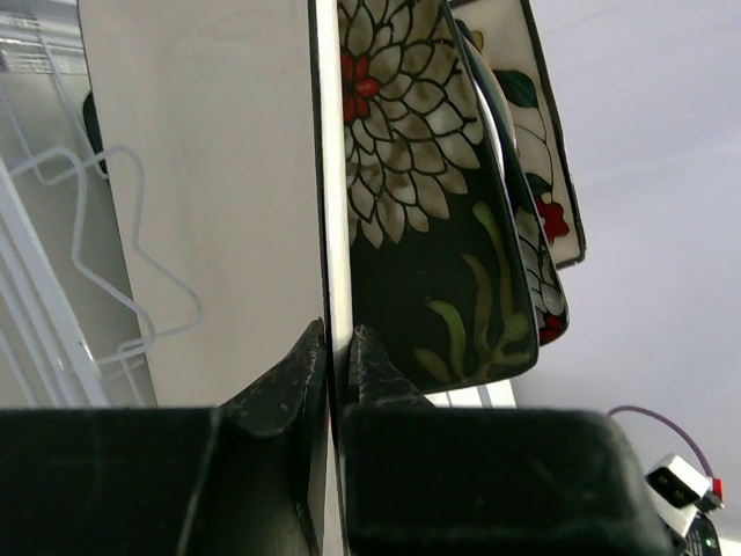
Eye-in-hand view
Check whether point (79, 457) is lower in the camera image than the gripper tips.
Yes

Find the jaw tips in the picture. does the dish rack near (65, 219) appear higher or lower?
Higher

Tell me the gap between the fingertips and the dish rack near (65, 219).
Approximately 17.1 cm

